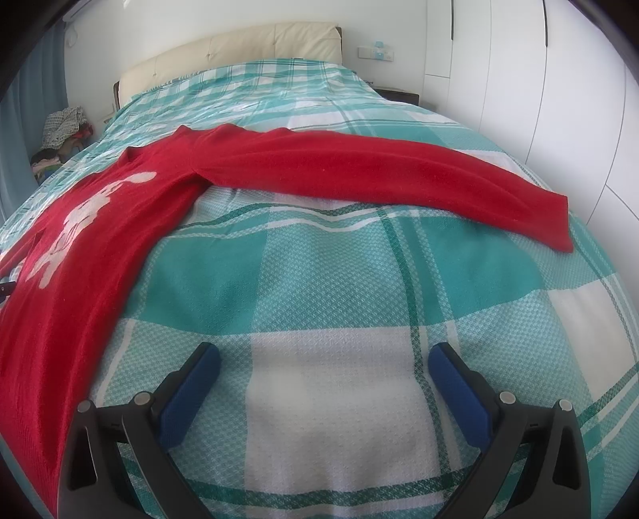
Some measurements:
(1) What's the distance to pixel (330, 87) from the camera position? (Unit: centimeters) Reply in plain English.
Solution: Pixel (330, 87) sits 74.4cm from the camera.
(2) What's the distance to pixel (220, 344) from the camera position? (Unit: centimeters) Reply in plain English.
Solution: Pixel (220, 344) sits 10.1cm from the camera.
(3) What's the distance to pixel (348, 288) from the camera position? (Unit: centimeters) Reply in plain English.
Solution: Pixel (348, 288) sits 11.0cm from the camera.
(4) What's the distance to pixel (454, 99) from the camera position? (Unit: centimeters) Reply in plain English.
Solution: Pixel (454, 99) sits 101.7cm from the camera.
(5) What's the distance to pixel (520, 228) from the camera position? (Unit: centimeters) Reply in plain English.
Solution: Pixel (520, 228) sits 13.0cm from the camera.
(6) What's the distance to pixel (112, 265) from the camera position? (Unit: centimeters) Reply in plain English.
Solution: Pixel (112, 265) sits 12.2cm from the camera.
